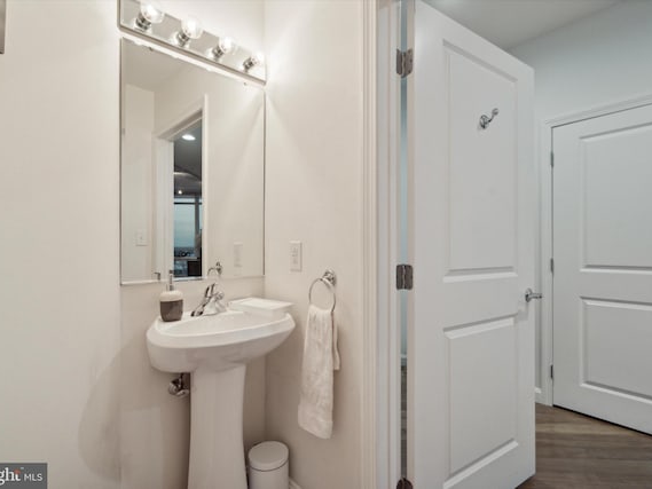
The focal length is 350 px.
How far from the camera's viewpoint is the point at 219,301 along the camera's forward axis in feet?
5.18

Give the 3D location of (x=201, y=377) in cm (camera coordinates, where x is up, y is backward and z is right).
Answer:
(-53, -138, -49)

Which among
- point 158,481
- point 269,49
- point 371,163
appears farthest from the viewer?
point 269,49

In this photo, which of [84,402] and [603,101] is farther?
[603,101]

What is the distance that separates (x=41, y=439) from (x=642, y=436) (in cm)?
304

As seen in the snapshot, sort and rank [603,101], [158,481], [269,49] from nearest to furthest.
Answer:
[158,481], [269,49], [603,101]

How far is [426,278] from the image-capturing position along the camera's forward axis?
1.27m

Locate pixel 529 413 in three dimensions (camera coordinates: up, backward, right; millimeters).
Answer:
(-819, -1649, 987)

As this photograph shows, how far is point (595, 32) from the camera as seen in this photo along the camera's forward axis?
2.24 m

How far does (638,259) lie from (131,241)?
2.78 metres

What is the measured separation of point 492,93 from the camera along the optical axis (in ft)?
4.89

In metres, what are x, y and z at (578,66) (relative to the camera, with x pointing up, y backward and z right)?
(1.21, -2.32, 1.72)

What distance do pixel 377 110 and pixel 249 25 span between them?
1012 millimetres

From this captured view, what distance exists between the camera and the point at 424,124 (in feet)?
4.17

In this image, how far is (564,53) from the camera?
238cm

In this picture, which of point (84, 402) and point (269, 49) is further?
point (269, 49)

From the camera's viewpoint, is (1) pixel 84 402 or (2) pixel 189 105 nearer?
(1) pixel 84 402

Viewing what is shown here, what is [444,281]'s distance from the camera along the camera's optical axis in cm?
133

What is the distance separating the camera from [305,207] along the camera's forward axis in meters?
1.52

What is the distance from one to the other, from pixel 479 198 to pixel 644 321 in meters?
1.57

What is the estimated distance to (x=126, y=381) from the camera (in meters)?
1.39

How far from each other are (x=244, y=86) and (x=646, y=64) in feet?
7.84

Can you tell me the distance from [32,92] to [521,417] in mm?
2357
